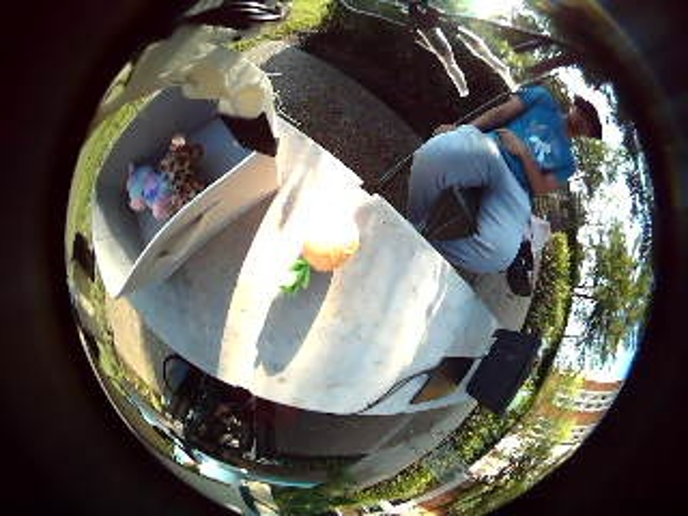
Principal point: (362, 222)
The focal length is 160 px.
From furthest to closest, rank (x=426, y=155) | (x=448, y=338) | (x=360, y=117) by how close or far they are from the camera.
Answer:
(x=360, y=117) > (x=448, y=338) > (x=426, y=155)

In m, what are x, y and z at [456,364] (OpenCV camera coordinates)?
(0.422, 0.546, 0.509)

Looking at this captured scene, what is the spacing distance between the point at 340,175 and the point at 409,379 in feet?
2.126

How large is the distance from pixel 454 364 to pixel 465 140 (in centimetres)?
84.7

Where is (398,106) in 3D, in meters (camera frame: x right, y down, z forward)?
(0.321, -1.065, 1.055)

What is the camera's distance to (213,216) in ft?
0.564

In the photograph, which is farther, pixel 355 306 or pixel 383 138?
pixel 383 138

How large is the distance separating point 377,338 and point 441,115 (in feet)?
4.721

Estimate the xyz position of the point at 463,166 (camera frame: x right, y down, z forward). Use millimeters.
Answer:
(330, -226, 430)

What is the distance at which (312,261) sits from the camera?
0.245 m

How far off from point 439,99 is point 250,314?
1520 mm

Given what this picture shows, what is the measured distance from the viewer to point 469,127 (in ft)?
1.432

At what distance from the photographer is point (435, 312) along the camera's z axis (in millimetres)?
451

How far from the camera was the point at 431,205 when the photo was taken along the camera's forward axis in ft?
2.060

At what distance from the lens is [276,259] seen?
0.283m

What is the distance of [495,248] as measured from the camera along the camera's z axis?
446 mm

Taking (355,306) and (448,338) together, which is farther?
(448,338)

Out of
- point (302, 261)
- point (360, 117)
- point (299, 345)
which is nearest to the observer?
point (302, 261)

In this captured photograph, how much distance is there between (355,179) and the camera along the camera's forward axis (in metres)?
0.352

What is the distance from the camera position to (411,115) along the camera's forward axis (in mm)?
1069

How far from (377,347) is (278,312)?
261 mm

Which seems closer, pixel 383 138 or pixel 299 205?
pixel 299 205

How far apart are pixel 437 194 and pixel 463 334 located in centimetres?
57.3
